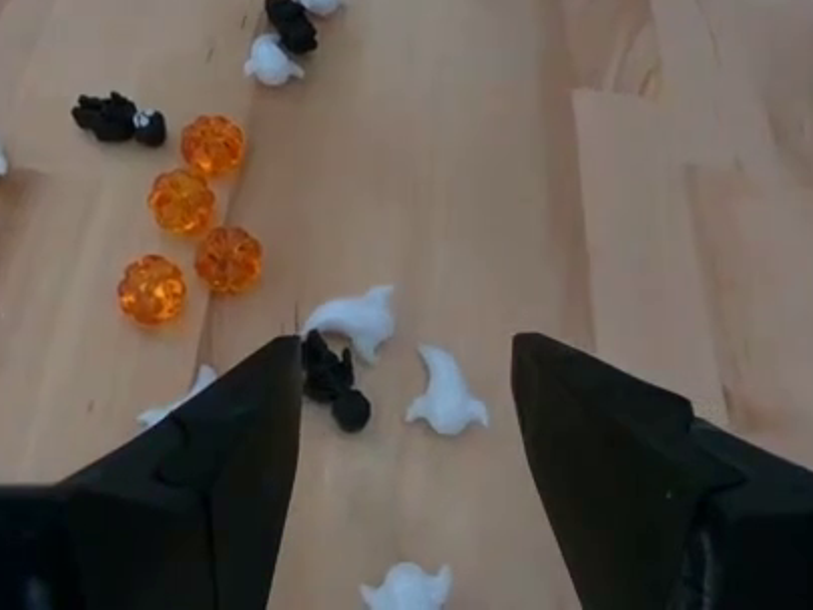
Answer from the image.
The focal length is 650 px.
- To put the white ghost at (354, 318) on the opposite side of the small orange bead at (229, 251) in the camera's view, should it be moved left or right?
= left
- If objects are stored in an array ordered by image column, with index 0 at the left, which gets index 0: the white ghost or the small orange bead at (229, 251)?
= the small orange bead
